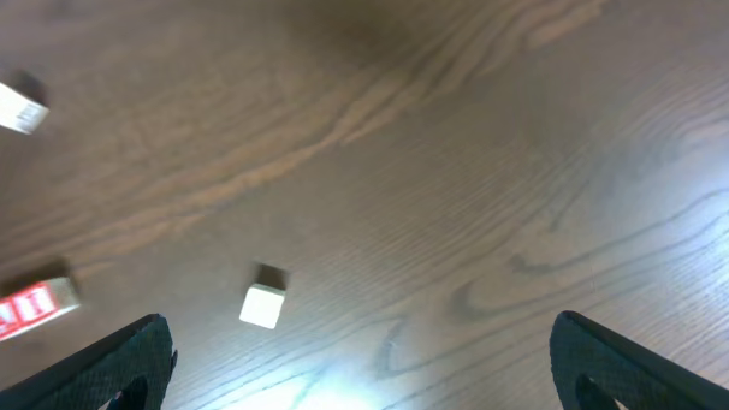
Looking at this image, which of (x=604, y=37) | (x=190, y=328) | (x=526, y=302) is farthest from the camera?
(x=604, y=37)

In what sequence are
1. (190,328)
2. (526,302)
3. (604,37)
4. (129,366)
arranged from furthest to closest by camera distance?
(604,37) → (526,302) → (190,328) → (129,366)

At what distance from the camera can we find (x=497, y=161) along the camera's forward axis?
0.406 metres

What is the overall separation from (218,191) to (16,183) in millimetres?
186

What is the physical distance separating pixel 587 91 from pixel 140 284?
49.6 cm

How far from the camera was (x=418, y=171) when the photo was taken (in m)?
0.396

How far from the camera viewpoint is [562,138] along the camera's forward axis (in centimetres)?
41.6

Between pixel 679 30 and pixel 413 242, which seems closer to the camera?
pixel 413 242

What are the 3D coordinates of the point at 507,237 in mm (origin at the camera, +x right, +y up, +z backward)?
(145, -33, -401)

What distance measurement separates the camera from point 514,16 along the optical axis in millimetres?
419

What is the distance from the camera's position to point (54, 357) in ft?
1.140

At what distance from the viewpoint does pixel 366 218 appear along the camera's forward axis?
38.7 cm

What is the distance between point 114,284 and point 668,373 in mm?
409

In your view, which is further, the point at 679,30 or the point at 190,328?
the point at 679,30

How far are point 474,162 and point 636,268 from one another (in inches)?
8.10

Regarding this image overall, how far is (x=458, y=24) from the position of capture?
412 millimetres

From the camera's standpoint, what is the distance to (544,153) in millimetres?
412

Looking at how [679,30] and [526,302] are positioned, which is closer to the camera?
[526,302]

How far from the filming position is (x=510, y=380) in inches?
15.42

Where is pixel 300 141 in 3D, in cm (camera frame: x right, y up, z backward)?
(-6.4, 6.3, -38.5)

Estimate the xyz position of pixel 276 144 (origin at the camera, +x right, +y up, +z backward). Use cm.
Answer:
(-8.7, 5.9, -38.2)

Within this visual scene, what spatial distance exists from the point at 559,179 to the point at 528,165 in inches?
1.46

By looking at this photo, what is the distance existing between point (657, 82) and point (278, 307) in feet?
1.533
